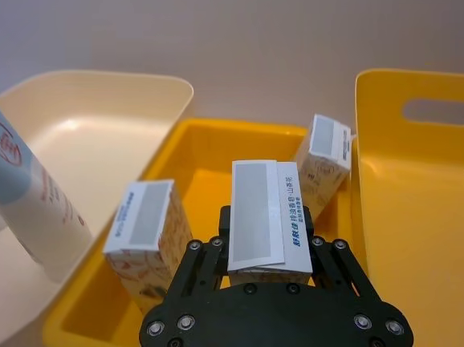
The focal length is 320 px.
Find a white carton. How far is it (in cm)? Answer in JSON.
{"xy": [149, 236], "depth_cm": 19.2}
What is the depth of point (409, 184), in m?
0.37
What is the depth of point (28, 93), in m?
0.43
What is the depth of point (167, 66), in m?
0.45
